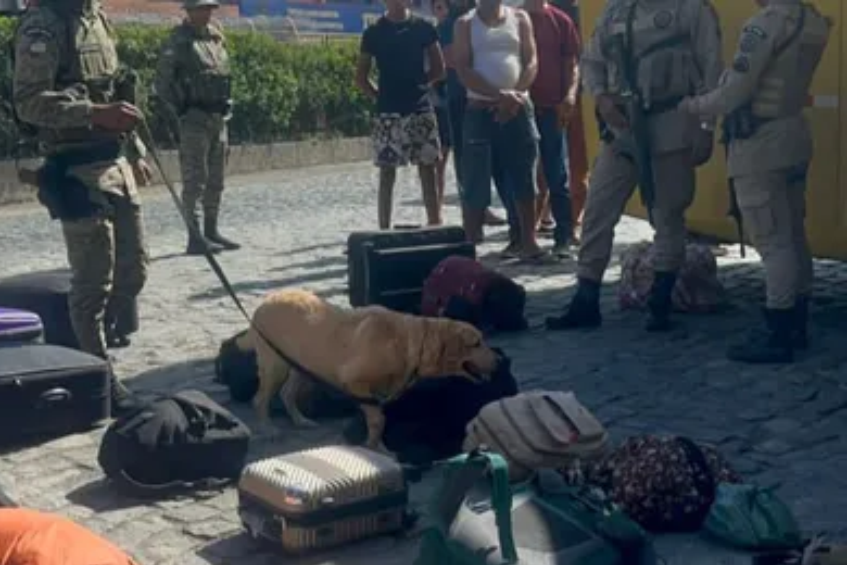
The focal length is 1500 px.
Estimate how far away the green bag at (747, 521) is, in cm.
460.9
